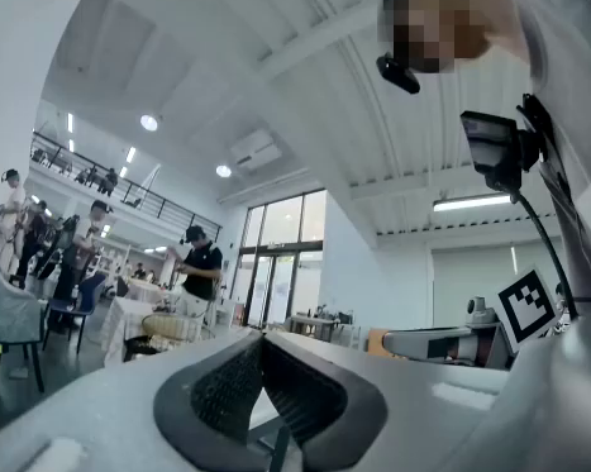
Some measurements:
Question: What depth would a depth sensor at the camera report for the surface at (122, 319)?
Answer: 0.89 m.

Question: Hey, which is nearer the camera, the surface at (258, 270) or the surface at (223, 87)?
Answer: The surface at (223, 87).

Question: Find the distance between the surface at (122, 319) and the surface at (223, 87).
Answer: 5.46 m.

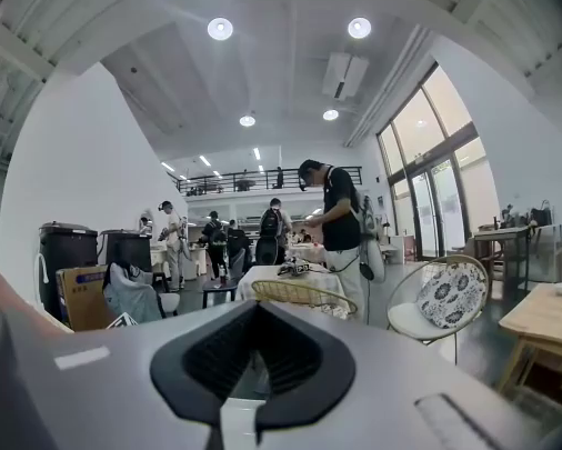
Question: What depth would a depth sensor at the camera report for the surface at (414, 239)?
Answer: 4.14 m.

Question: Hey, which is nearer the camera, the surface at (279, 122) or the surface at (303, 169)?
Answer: The surface at (303, 169).

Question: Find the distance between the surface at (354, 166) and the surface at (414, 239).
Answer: 3.50 m.

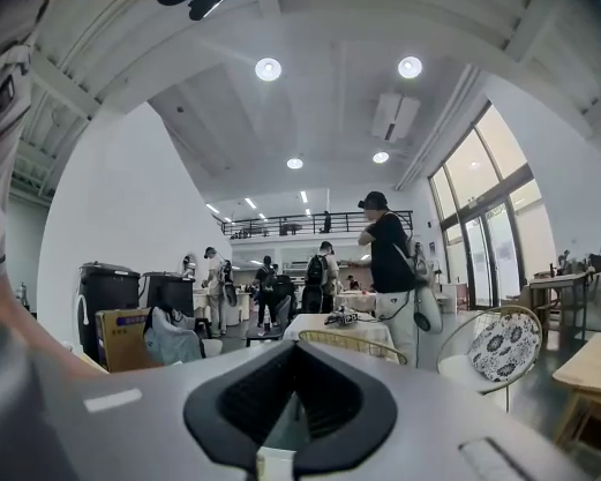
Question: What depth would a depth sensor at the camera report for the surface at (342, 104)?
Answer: 4.20 m.

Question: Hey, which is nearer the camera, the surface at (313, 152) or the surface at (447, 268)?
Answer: The surface at (447, 268).

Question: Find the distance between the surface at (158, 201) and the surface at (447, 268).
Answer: 7.05 m.

